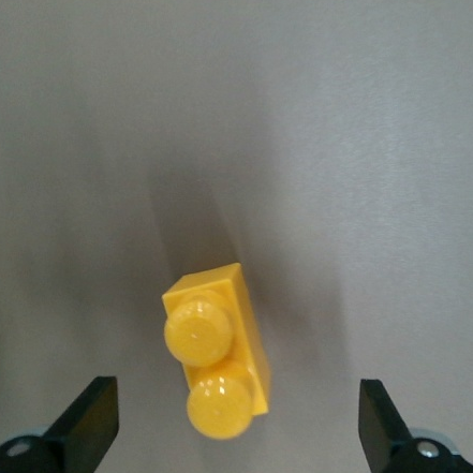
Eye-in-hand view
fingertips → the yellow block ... 0.02m
